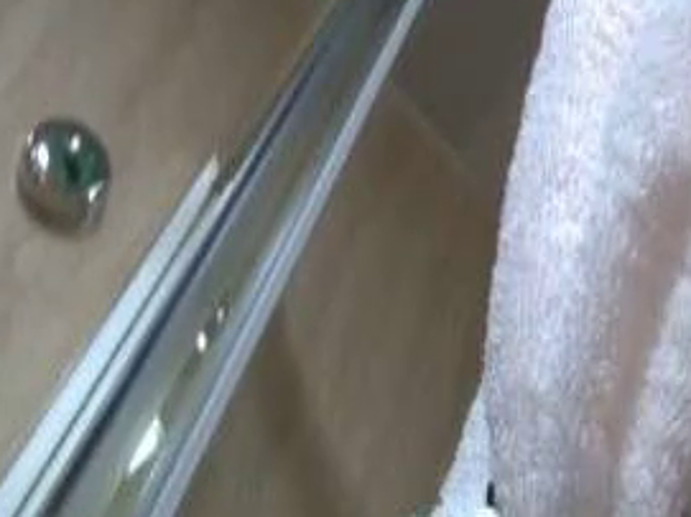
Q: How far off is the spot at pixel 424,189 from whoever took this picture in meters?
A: 1.34 m
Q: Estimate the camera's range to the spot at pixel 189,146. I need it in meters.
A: 1.14 m
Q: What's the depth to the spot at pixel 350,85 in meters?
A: 0.65 m
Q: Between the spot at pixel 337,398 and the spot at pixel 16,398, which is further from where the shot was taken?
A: the spot at pixel 337,398
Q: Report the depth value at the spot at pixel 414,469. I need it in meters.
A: 1.13 m
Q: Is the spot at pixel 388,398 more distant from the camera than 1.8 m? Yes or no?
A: no
